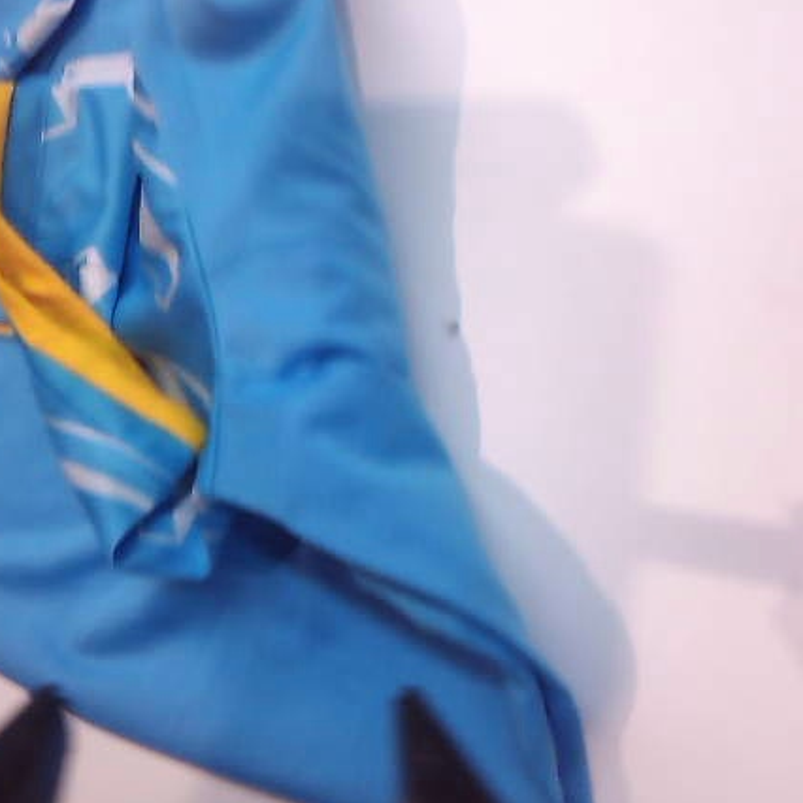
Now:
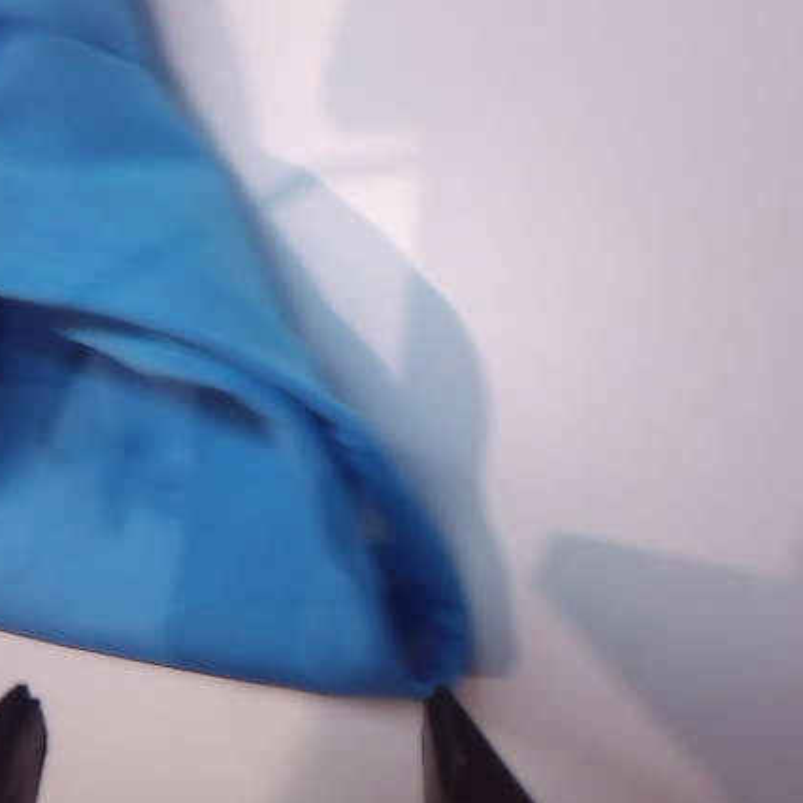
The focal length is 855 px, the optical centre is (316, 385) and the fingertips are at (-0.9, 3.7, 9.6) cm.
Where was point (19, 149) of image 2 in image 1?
[343, 449]
